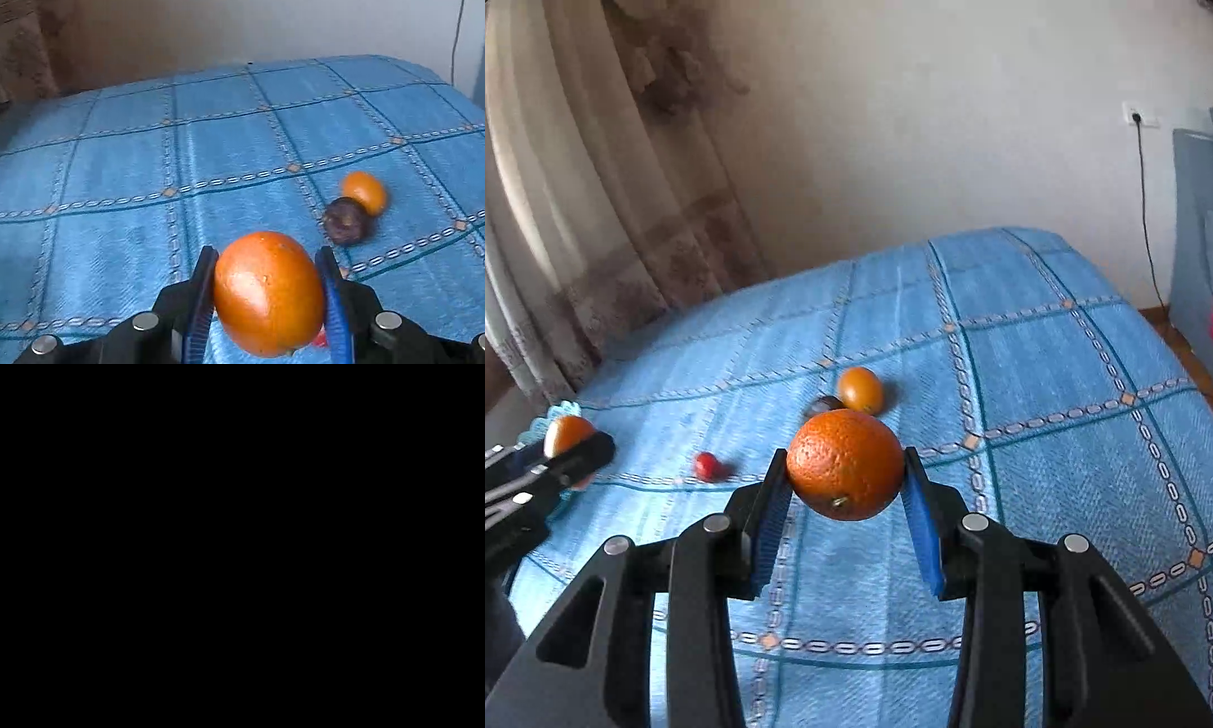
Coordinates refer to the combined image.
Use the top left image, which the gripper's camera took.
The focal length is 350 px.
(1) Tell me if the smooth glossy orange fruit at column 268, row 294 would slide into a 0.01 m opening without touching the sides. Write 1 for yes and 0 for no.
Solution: 0
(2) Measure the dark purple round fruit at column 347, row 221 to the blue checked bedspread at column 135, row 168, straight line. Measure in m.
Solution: 0.22 m
